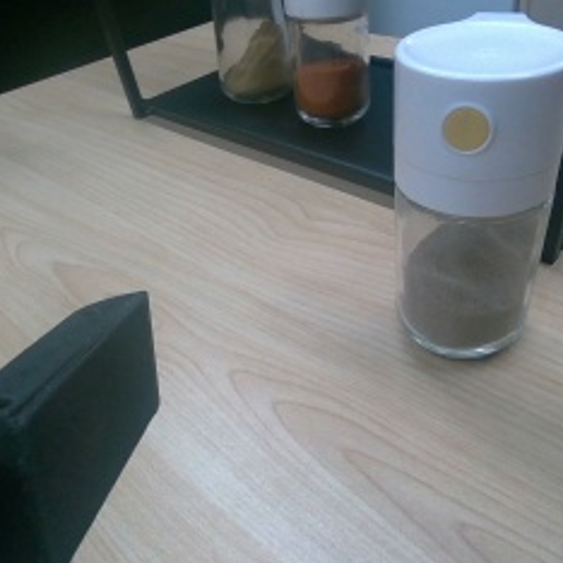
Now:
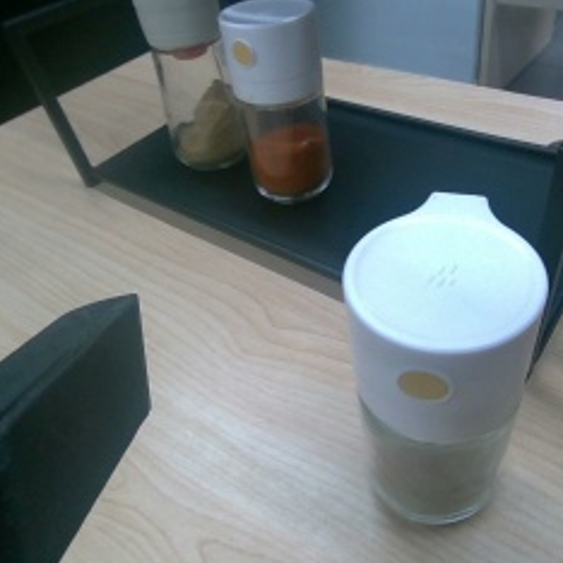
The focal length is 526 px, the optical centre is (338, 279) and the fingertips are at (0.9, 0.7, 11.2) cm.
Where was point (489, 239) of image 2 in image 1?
[529, 30]
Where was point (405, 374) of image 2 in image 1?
[451, 113]
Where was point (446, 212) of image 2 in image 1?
[489, 20]
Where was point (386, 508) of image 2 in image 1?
[410, 348]
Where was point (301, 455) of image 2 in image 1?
[331, 311]
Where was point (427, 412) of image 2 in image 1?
[465, 169]
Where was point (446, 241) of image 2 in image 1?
[492, 30]
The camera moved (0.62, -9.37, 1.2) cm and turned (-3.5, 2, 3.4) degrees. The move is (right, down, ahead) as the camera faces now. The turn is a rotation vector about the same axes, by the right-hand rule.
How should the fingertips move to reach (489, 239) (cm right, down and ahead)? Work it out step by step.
Match in image 1: (529, 30)
Lens distortion: small
With the camera's turn undone = (529, 30) rotated by (3.5, -2, -3.4) degrees = (498, -18)
Parallax in y = -18 − 239 = -257 px
Pixels from centre = -18 − 279 = -297 px
Depth = (focal length × move down − pixels from centre × move ahead) ÷ parallax = (526 × (-9.37) − (-297) × 1.2) ÷ (-257) = (-4928.62 − (-356.4)) ÷ (-257) = -4572.22 ÷ (-257) = 17.8 cm
Right of the camera = (x − centre x) × depth ÷ focal length = (489 − 338) × 17.8 ÷ 526 = 5.1 cm
Down from the camera = (y − centre y) × depth ÷ focal length = (239 − 279) × 17.8 ÷ 526 = -1.4 cm
From the fingertips = (right, down, depth) − fingertips = (5.1, -1.4, 17.8) − (0.9, 0.7, 11.2) = (4.2, -2.1, 6.6) cm
Between the fingers? no
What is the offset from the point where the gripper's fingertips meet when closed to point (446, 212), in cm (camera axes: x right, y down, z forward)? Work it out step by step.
Match in image 1: (489, 20)
Lens distortion: small
With the camera's turn undone = (489, 20) rotated by (3.5, -2, -3.4) degrees = (457, -27)
Parallax in y = -27 − 212 = -239 px
Pixels from centre = -27 − 279 = -306 px
Depth = (focal length × move down − pixels from centre × move ahead) ÷ parallax = (526 × (-9.37) − (-306) × 1.2) ÷ (-239) = (-4928.62 − (-367.2)) ÷ (-239) = -4561.42 ÷ (-239) = 19.1 cm
Right of the camera = (x − centre x) × depth ÷ focal length = (446 − 338) × 19.1 ÷ 526 = 3.9 cm
Down from the camera = (y − centre y) × depth ÷ focal length = (212 − 279) × 19.1 ÷ 526 = -2.4 cm
From the fingertips = (right, down, depth) − fingertips = (3.9, -2.4, 19.1) − (0.9, 0.7, 11.2) = (3.0, -3.1, 7.9) cm
Between the fingers? no
